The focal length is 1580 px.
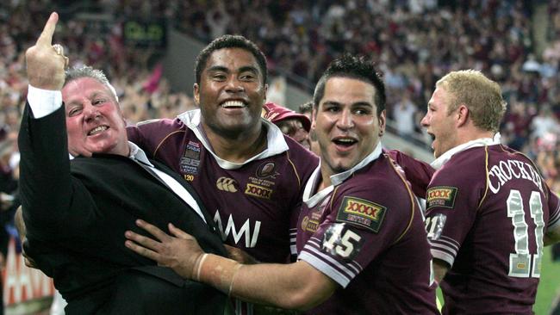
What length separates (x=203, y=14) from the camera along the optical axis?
145 ft

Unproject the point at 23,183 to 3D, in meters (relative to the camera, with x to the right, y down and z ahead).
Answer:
(-0.93, 0.09, 5.71)

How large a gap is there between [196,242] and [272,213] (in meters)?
1.21

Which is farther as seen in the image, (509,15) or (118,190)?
(509,15)

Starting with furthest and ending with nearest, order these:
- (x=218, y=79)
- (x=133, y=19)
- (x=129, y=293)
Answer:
(x=133, y=19)
(x=218, y=79)
(x=129, y=293)

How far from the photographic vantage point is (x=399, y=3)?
5028 centimetres

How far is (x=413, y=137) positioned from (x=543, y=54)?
30.0ft

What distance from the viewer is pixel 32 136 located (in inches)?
218

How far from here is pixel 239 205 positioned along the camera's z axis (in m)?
7.99

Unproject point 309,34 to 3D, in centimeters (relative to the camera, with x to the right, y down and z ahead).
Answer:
(86, -356, 4591)

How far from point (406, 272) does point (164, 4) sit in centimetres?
3800

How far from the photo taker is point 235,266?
6.80m

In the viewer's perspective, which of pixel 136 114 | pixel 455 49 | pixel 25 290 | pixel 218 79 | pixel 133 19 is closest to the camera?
pixel 218 79

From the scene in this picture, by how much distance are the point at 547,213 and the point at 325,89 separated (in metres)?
2.25

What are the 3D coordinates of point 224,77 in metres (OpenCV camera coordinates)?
(-0.29, -0.41, 8.22)

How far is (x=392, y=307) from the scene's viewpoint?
676 centimetres

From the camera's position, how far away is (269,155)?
8273 millimetres

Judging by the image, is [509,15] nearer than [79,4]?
No

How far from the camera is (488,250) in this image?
27.1 feet

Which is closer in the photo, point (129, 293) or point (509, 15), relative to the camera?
point (129, 293)

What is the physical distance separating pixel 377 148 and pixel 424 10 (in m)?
43.0

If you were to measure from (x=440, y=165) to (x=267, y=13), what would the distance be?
3746cm

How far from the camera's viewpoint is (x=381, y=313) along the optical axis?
6766 mm
